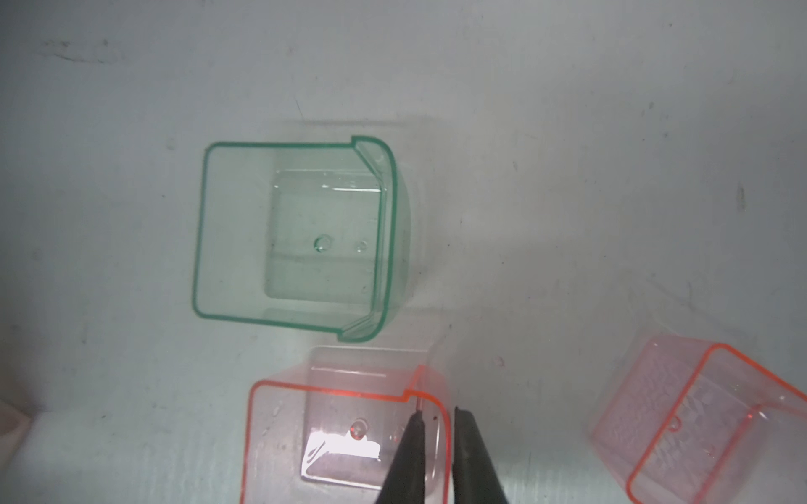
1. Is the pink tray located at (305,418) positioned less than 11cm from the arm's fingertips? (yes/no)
yes
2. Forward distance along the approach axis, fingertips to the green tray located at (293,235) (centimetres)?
4.7cm ahead.
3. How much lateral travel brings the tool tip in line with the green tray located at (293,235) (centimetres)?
It comes to 5.6cm to the left.
